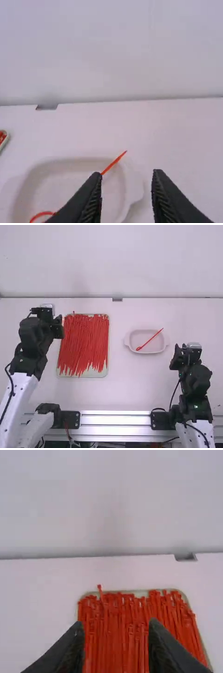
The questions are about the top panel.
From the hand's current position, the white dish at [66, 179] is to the left.
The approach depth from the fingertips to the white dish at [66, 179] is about 196 mm.
